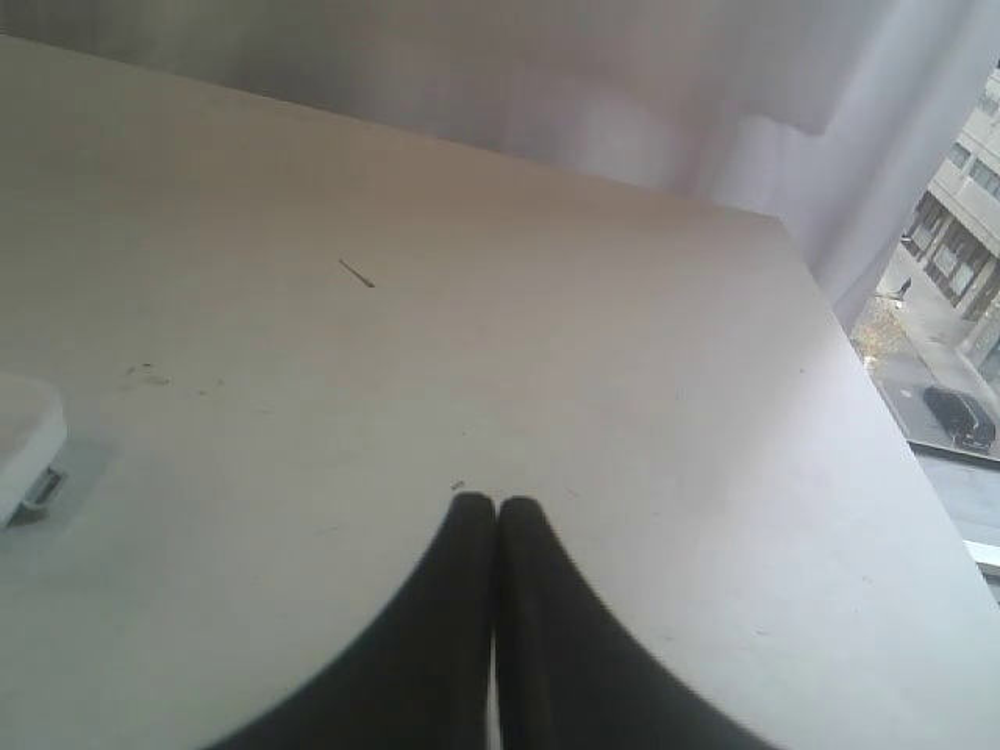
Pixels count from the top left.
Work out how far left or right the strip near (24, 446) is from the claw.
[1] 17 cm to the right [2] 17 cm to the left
[2] 17 cm to the left
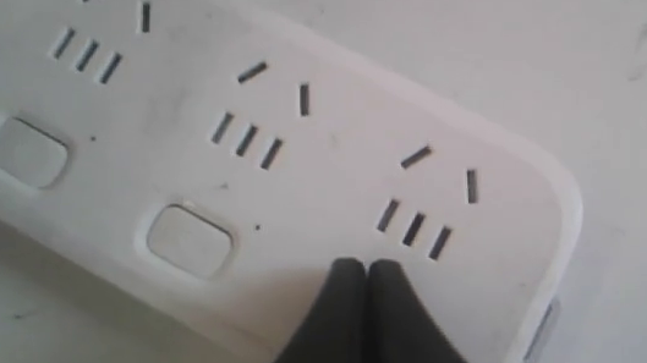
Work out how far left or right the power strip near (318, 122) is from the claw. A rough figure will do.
1 cm to the left
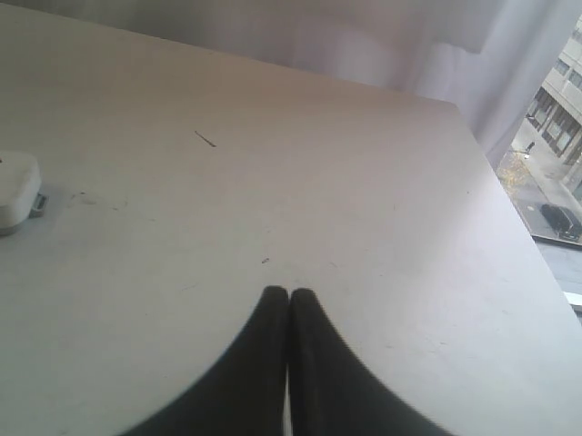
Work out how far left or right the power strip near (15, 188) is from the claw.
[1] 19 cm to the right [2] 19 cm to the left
[2] 19 cm to the left
